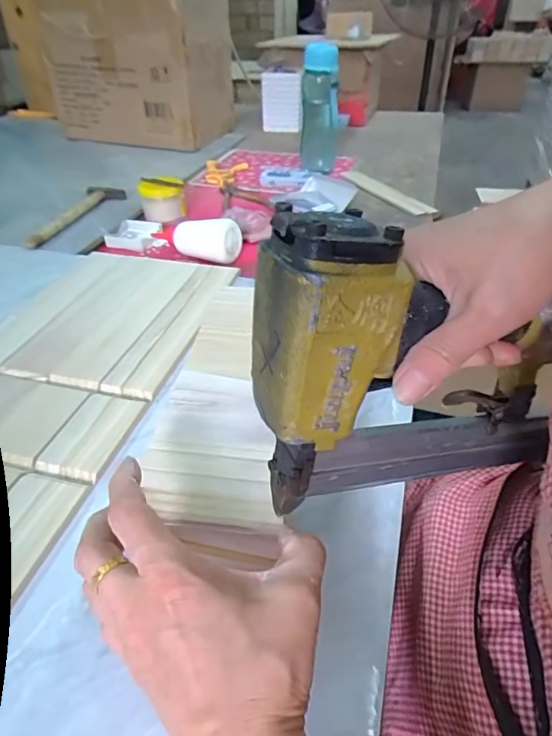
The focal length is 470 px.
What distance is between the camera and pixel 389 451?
28.0 centimetres

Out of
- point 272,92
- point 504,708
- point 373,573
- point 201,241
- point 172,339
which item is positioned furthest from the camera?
point 272,92

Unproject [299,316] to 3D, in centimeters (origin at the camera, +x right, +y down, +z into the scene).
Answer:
(1.0, -2.1, 19.0)

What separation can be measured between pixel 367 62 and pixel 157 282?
3.546 feet

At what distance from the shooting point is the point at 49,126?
4.639 ft

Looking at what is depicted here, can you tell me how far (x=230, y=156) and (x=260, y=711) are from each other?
117.6 centimetres

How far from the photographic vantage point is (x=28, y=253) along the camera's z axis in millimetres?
702

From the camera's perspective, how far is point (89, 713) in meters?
0.257

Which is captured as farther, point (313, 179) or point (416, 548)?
point (313, 179)

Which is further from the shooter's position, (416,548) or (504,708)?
(416,548)

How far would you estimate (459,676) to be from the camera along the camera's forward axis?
277 mm

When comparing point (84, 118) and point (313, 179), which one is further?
point (84, 118)

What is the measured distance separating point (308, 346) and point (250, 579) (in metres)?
0.123

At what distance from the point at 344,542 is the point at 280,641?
0.134 meters

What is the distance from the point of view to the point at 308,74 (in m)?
0.939

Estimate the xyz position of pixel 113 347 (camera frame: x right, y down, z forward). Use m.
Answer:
(-0.176, -0.023, 0.510)

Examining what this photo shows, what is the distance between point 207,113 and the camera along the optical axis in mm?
1259

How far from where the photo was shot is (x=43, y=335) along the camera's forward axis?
1.718ft

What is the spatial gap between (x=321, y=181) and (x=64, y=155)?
664mm

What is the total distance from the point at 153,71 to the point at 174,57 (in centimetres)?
6.6

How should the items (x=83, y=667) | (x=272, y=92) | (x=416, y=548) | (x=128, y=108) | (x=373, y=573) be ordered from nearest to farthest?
(x=83, y=667)
(x=373, y=573)
(x=416, y=548)
(x=128, y=108)
(x=272, y=92)

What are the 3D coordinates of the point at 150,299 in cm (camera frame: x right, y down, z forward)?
(-15.8, -8.5, 58.7)

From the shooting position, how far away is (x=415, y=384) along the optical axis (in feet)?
0.755
